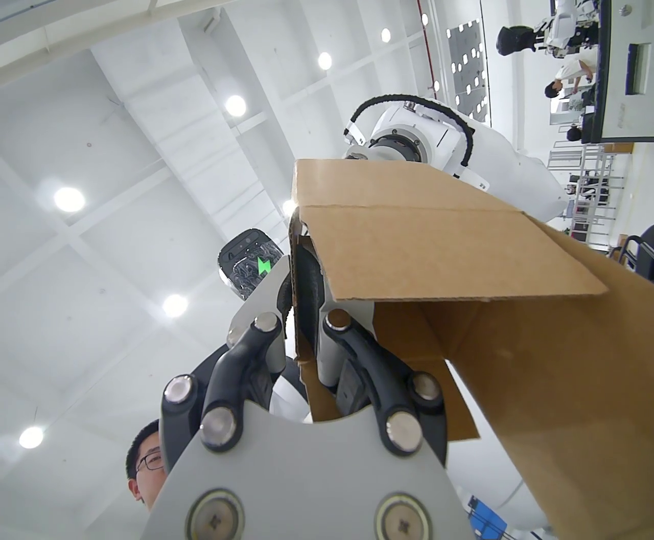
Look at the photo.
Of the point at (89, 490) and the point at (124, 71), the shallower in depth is the point at (124, 71).
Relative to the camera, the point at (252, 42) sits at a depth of 3.29 metres.
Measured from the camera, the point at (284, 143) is 3.62 metres away.
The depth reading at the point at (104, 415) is 3.41 metres.
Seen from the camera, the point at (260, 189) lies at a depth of 3.57 metres.
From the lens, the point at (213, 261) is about 3.77 metres away.
